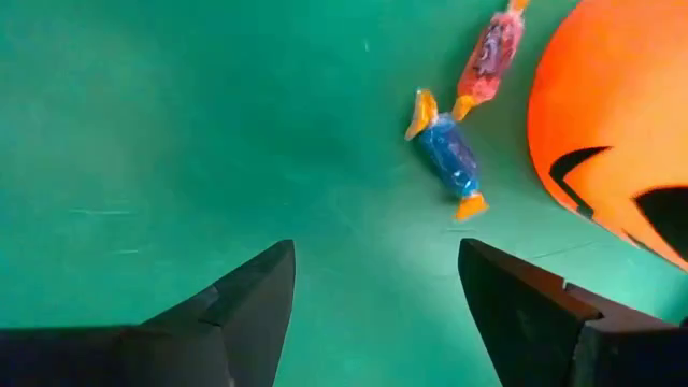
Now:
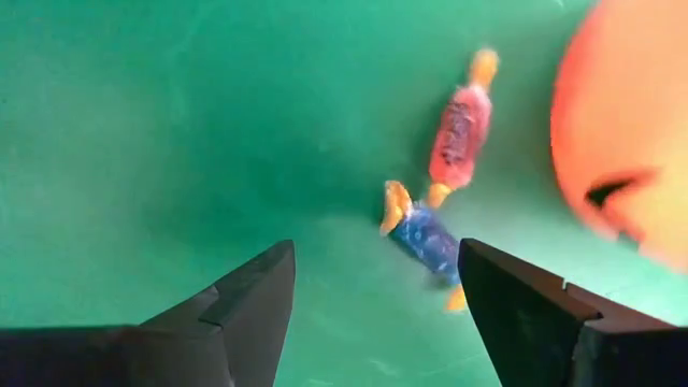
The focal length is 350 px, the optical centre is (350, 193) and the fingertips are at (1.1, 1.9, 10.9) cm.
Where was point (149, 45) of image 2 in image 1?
out of view
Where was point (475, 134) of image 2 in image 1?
[506, 52]
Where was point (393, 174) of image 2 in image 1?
[425, 83]
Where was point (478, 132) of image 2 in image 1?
[509, 50]
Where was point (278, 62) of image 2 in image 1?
out of view
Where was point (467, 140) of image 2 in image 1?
[498, 57]
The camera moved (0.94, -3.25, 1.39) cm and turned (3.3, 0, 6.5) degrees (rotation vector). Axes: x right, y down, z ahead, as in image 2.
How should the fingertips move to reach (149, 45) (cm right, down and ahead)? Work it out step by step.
Same point in image 1: out of view, so can't triangulate
Estimated depth ≈ 10.5 cm
Right of the camera = (x − centre x) × depth / focal length = (149 − 350) × 10.5 / 350 = -6.0 cm
Down from the camera = (y − centre y) × depth / focal length = (45 − 193) × 10.5 / 350 = -4.4 cm
From the fingertips = (right, down, depth) − fingertips = (-6.0, -4.4, 10.5) − (1.1, 1.9, 10.9) = (-7.1, -6.3, -0.4) cm
Between the fingers? no
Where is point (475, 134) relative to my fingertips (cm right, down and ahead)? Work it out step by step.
Same point in image 1: (506, 52)
Lens distortion: small
With the camera's turn undone = (506, 52) rotated by (-3.3, 0, -6.5) degrees = (487, 59)
Parallax in y = 59 − 134 = -75 px
Pixels from centre = 59 − 193 = -134 px
Depth = (focal length × move down − pixels from centre × move ahead) / parallax = (350 × (-3.25) − (-134) × 1.39) / (-75) = (-1137.5 − (-186.26)) / (-75) = -951.24 / (-75) = 12.7 cm
Right of the camera = (x − centre x) × depth / focal length = (475 − 350) × 12.7 / 350 = 4.5 cm
Down from the camera = (y − centre y) × depth / focal length = (134 − 193) × 12.7 / 350 = -2.1 cm
From the fingertips = (right, down, depth) − fingertips = (4.5, -2.1, 12.7) − (1.1, 1.9, 10.9) = (3.4, -4.0, 1.8) cm
Between the fingers? no
